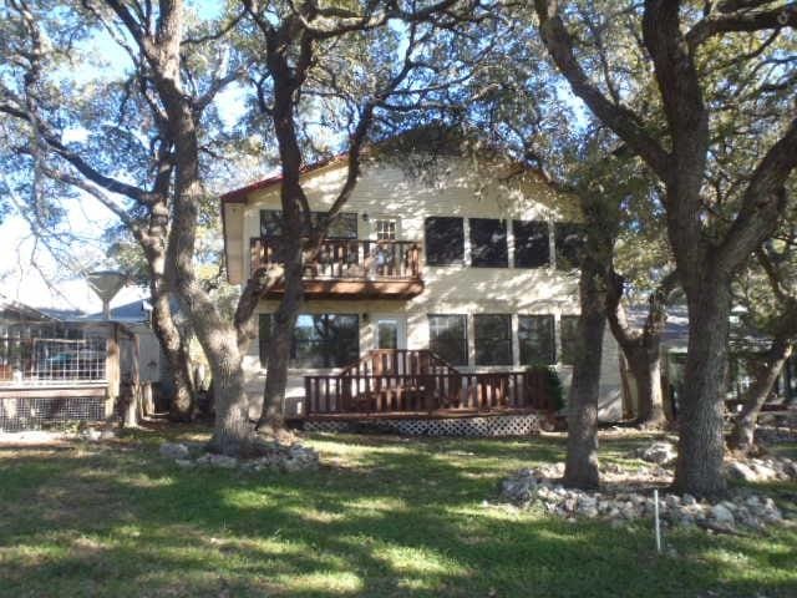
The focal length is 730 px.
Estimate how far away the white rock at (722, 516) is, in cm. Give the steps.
Opposite edges: (712, 515), (733, 515)
True size ≈ 21.0 cm
Size in pixels = 733 − 712 = 21 px
Distance from the camera = focal length × true size ÷ size in pixels = 730 × 21.0 ÷ 21 = 730.0 cm
